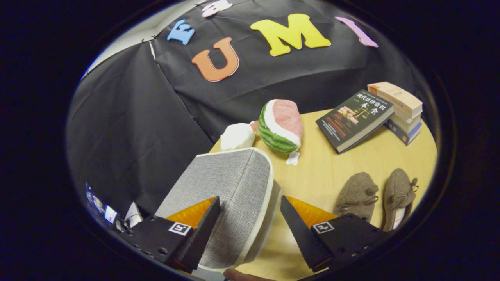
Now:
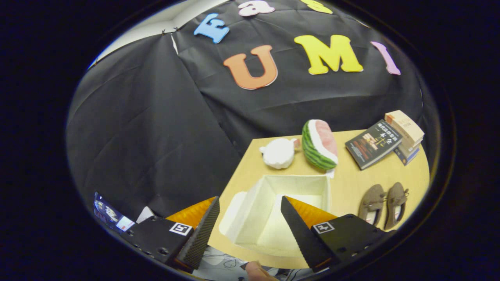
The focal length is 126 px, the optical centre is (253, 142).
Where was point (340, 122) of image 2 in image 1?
[315, 102]
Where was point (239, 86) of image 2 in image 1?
[206, 79]
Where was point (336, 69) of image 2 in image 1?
[299, 47]
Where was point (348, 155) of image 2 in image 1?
[321, 136]
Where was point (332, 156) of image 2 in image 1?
[290, 134]
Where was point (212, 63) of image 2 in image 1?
[183, 63]
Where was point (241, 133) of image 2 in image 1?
[216, 126]
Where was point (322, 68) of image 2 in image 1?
[284, 47]
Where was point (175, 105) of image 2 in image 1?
[153, 104]
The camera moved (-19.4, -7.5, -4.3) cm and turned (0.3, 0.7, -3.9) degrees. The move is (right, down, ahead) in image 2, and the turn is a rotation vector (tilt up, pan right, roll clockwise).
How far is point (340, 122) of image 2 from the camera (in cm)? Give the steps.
In image 1: (315, 102)
Lens distortion: too large to triangulate
Depth by eye ~ 65.3 cm
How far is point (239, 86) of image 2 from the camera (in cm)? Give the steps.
In image 1: (206, 79)
Lens distortion: too large to triangulate
Depth by eye ~ 73.8 cm
